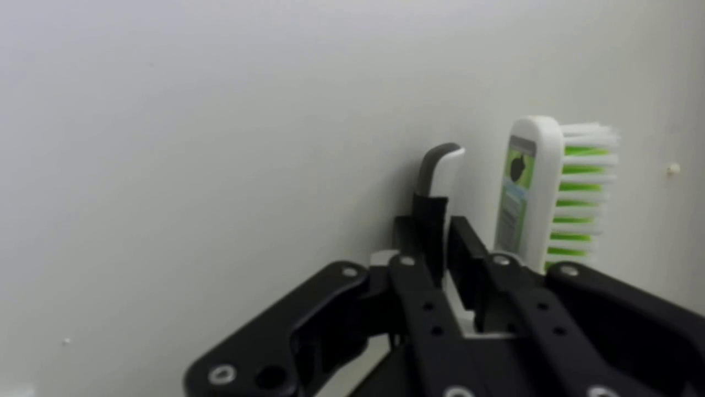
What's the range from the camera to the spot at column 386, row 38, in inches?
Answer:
6 inches
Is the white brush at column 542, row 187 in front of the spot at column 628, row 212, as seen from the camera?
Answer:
Yes
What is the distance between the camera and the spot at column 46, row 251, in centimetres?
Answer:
11 centimetres
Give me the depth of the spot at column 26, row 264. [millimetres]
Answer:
113 millimetres
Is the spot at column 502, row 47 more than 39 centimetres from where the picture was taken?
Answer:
No
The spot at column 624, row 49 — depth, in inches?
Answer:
9 inches
